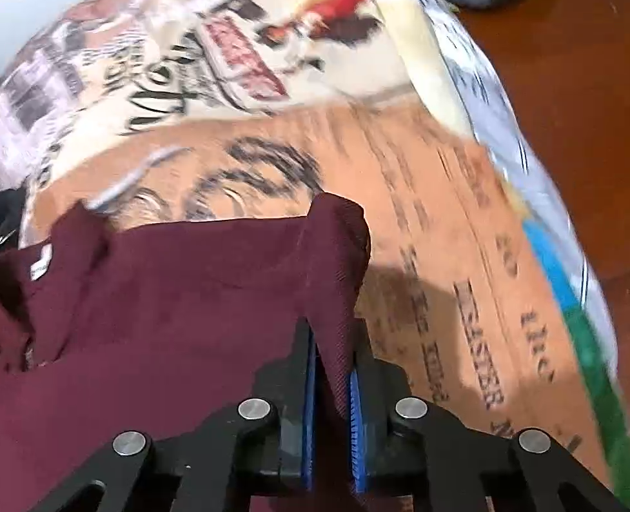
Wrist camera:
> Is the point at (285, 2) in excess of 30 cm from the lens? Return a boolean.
true
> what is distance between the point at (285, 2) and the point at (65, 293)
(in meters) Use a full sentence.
The vector from the point at (285, 2) to the point at (65, 293) has a length of 0.443 m.
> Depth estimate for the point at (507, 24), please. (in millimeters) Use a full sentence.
The z-distance from the camera to the point at (507, 24) is 940 mm.
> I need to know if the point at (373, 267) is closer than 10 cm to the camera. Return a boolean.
false
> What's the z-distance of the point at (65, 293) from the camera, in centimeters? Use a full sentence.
In this image, the depth of the point at (65, 293) is roughly 24.5 cm.
